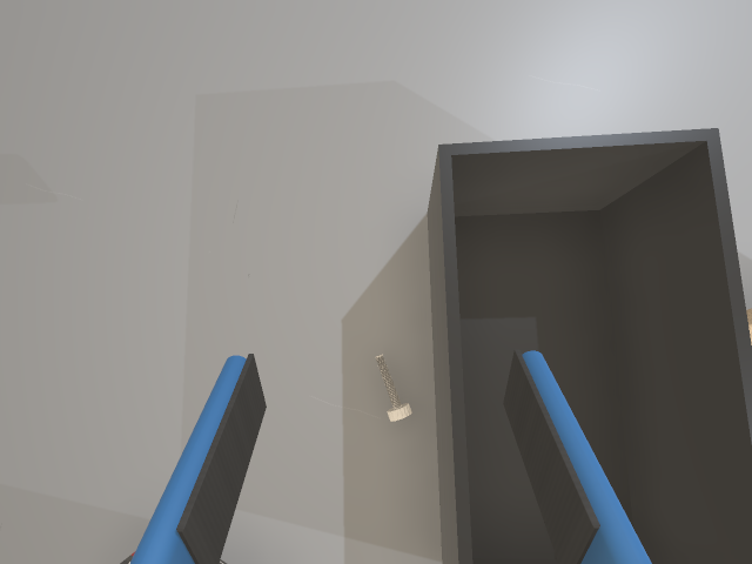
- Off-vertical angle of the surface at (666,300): 0°
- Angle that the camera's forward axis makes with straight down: 9°
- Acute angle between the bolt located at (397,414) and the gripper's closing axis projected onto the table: 70°
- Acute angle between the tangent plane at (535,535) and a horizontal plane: 0°
